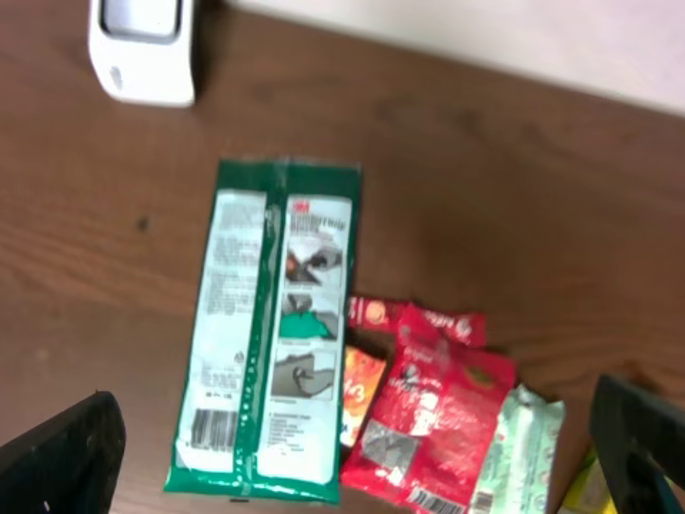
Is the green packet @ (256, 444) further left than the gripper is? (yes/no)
yes
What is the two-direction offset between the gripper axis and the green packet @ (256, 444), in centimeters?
Move 7.2cm to the left and 21.7cm down.
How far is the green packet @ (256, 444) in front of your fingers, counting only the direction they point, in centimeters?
Looks like 19.8cm.
